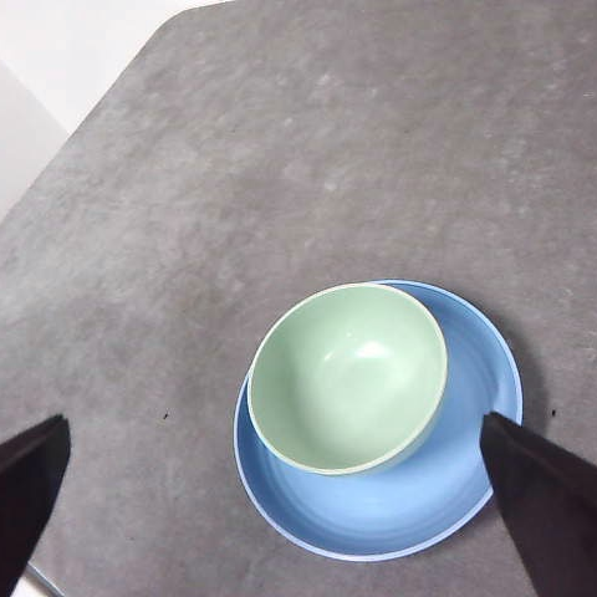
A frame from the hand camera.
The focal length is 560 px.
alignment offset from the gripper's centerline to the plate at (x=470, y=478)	119 mm right, 157 mm down
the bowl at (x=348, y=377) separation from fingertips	302 mm
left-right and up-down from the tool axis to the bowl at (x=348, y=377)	55 mm right, 136 mm down
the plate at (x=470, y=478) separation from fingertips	265 mm
